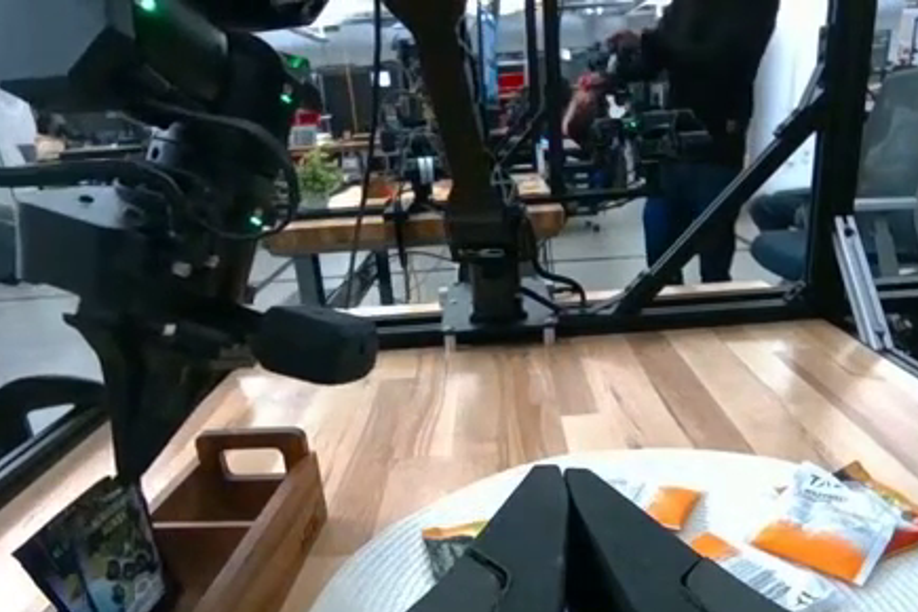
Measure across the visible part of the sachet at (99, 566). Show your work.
Real size ~ 5.7 cm
Edges: (51, 603), (151, 528)
Size in pixels = sqrt((151 - 51)**2 + (603 - 528)**2) = 125 px
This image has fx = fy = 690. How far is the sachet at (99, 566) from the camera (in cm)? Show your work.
Depth = focal length * real size / size in pixels = 690 * 5.7 / 125 = 31.5 cm
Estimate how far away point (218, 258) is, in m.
0.313
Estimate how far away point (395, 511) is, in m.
0.462
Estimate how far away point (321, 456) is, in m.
0.543
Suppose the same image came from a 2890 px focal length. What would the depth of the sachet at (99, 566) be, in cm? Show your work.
Depth = focal length * real size / size in pixels = 2890 * 5.7 / 125 = 131.8 cm
